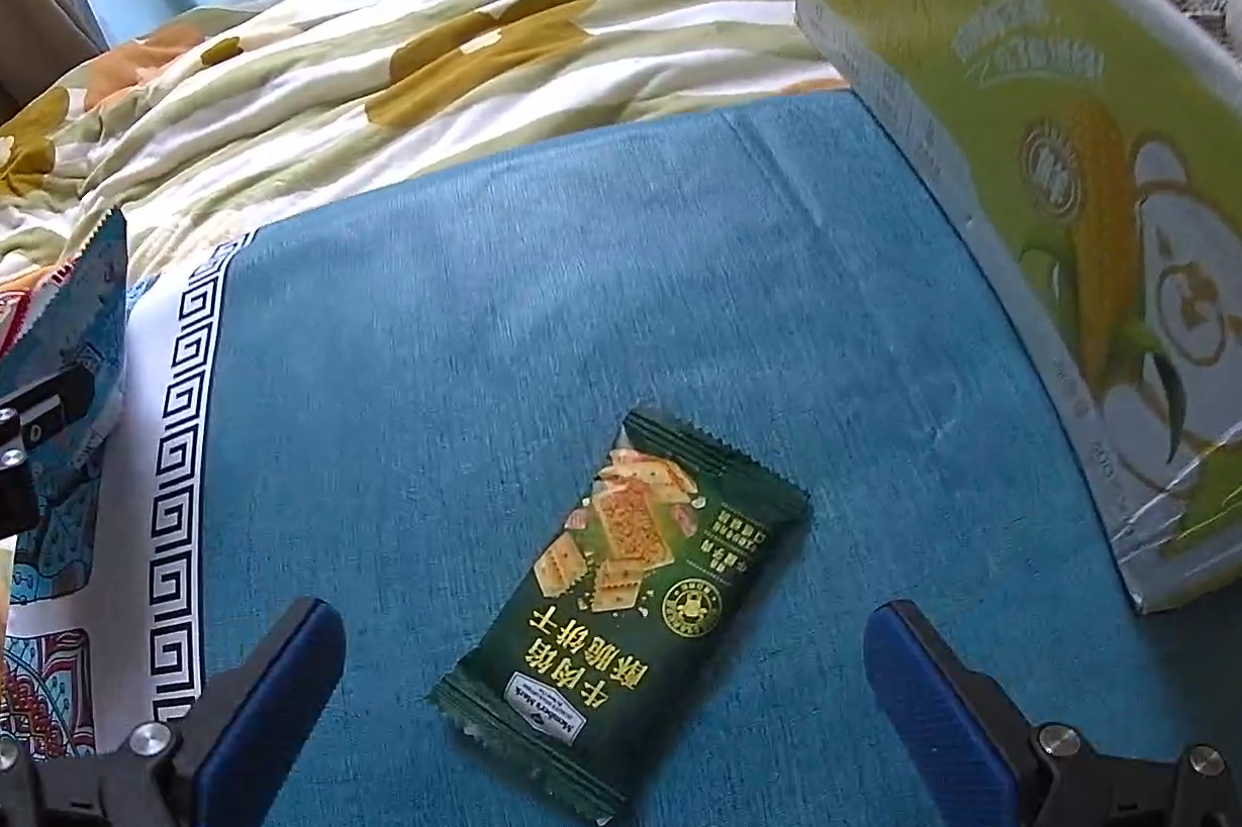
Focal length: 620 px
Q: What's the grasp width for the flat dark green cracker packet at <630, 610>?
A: 4.9 centimetres
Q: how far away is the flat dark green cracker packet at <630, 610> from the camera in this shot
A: 13.9 centimetres
